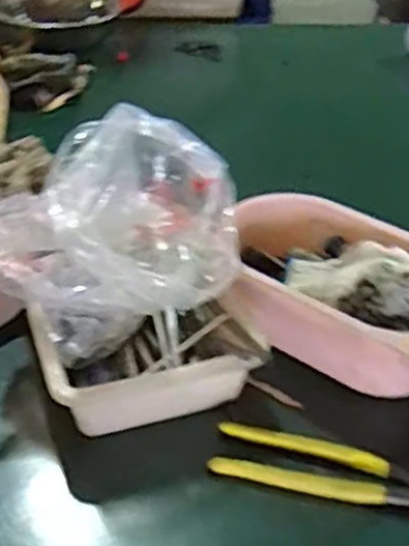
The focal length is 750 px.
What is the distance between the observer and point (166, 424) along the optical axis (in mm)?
639

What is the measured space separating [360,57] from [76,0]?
0.48 m

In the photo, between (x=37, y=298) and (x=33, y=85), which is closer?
(x=37, y=298)

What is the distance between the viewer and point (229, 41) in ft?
4.17

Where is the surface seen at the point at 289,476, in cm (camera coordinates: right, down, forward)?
(6.8, 16.3, 59.8)

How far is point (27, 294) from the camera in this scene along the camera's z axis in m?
0.62

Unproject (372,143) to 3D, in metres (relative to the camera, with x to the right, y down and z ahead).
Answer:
(0.229, -0.176, 1.048)

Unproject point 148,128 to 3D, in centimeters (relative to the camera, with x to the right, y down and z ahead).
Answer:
(-4.4, -11.4, 60.4)

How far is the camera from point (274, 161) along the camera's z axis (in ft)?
3.23

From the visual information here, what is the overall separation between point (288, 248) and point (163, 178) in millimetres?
182

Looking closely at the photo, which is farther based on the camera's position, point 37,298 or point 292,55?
point 292,55

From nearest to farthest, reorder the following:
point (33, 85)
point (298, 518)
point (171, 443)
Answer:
point (298, 518), point (171, 443), point (33, 85)

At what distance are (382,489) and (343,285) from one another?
0.17 meters

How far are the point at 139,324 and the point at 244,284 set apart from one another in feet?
0.33

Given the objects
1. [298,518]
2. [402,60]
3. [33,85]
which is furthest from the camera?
[402,60]

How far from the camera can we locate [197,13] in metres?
1.39

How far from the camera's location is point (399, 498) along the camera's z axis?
571 mm

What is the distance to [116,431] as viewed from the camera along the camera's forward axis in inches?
24.81

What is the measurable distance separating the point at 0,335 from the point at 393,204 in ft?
1.77

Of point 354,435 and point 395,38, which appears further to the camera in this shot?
point 395,38

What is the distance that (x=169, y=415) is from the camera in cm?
63.3

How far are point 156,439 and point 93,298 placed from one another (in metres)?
0.14

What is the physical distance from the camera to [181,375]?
59.6cm
